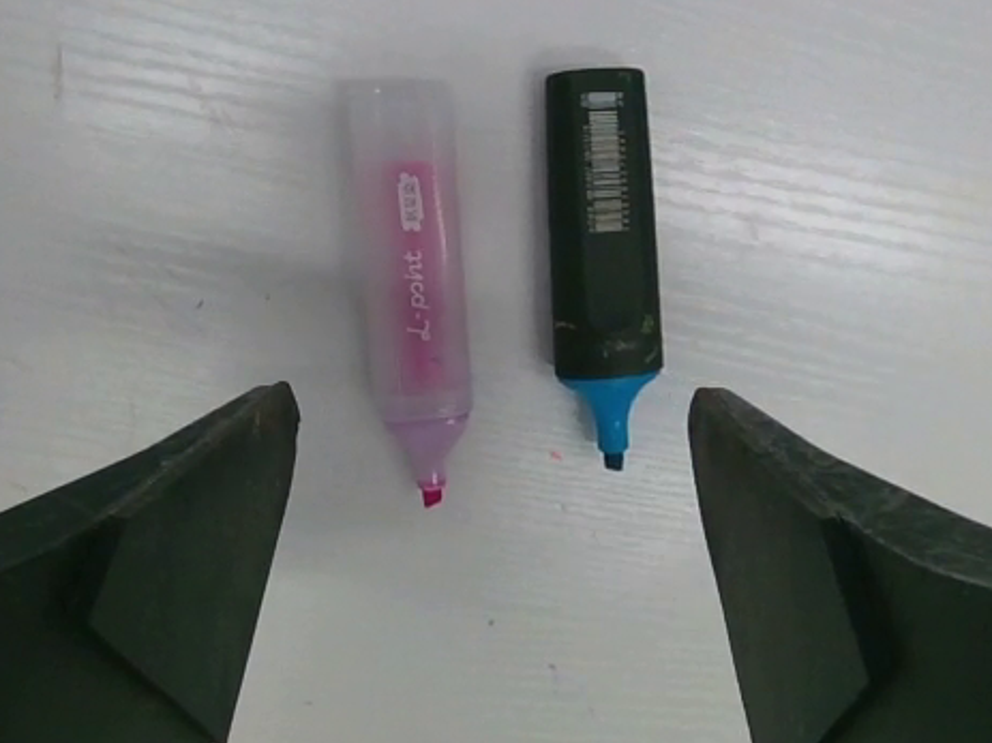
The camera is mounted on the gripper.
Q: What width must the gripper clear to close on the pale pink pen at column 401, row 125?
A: 0.023 m.
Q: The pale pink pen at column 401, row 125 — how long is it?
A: 0.102 m.
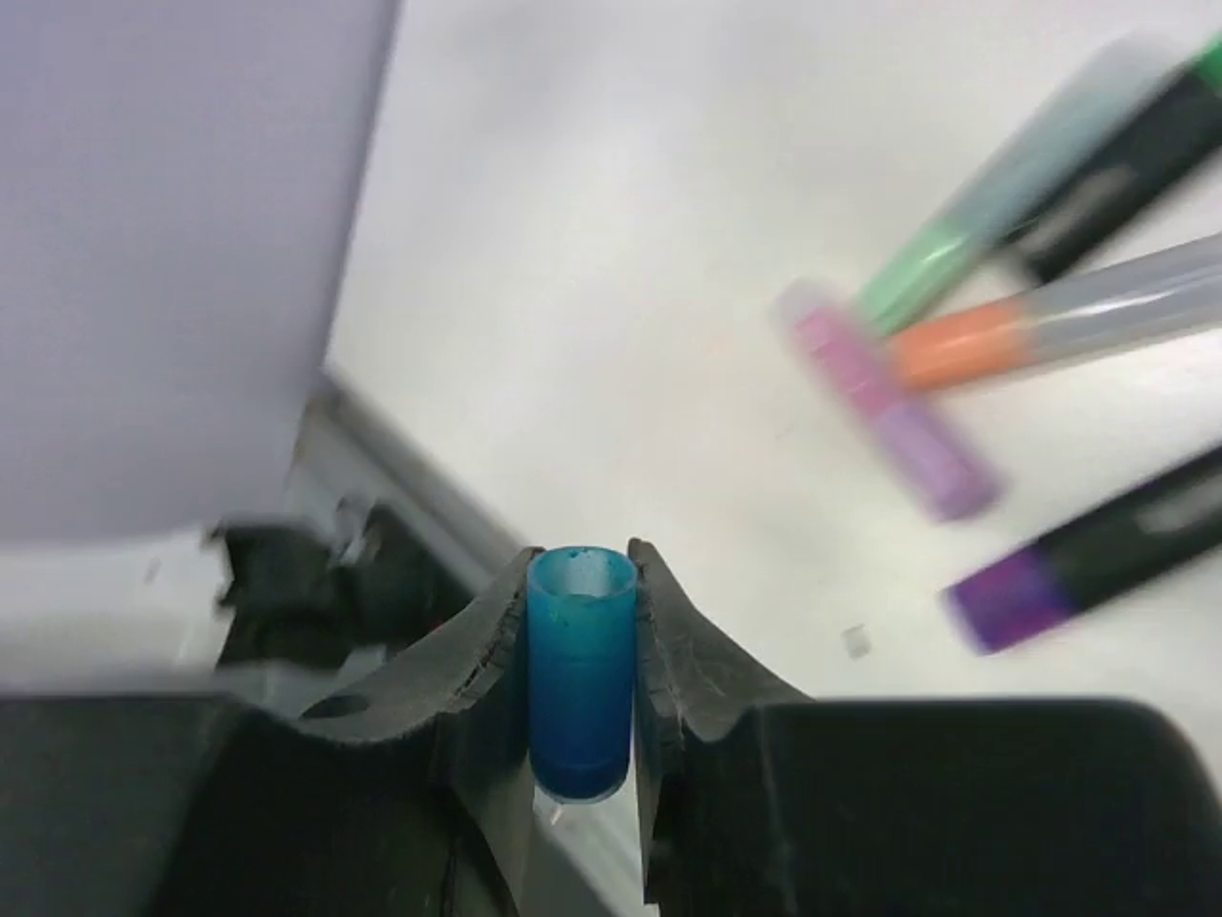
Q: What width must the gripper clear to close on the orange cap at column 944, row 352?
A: 0.024 m.
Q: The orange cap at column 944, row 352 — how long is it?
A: 0.044 m.
